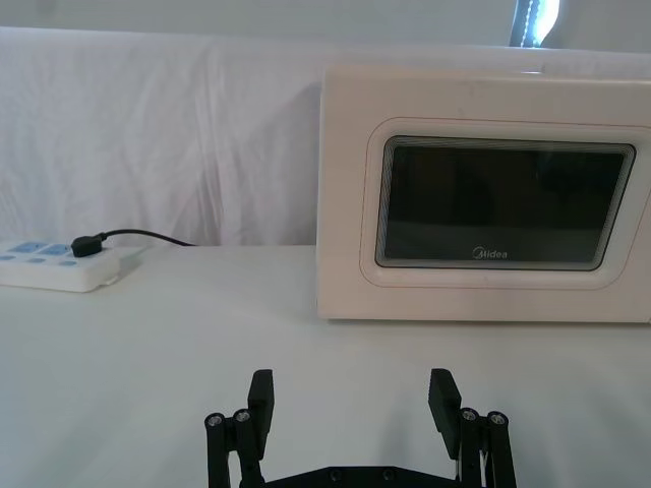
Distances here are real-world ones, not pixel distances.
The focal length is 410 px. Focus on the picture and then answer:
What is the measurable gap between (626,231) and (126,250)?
624 mm

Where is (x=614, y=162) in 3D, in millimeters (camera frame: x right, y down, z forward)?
(259, -74, 363)

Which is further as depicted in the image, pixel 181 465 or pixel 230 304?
pixel 230 304

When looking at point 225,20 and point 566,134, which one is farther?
point 225,20

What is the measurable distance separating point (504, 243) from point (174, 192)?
1.615 feet

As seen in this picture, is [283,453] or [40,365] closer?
[283,453]

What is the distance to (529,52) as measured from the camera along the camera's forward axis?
63.5 cm

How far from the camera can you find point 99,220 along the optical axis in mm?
641

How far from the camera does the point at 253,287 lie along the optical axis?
496mm

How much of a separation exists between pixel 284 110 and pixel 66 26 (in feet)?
1.465

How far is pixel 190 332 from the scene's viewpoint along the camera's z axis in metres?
0.401

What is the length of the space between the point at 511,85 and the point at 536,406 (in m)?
0.260

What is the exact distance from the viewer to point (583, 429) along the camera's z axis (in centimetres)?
29.8

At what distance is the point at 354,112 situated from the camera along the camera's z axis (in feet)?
1.085

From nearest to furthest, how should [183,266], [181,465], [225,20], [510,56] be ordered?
[181,465] < [183,266] < [510,56] < [225,20]

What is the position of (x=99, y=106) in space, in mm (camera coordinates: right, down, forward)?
(-339, -203, 588)

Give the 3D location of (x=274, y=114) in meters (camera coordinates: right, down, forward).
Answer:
(-0.085, -0.200, 0.620)

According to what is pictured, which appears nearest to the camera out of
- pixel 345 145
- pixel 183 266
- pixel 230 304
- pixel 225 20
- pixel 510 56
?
pixel 345 145

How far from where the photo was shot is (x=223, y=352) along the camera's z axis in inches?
14.73

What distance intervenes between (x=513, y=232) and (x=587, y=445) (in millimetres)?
186

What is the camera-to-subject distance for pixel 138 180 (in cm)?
62.8

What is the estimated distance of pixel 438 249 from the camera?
388 mm

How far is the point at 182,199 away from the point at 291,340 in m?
0.361
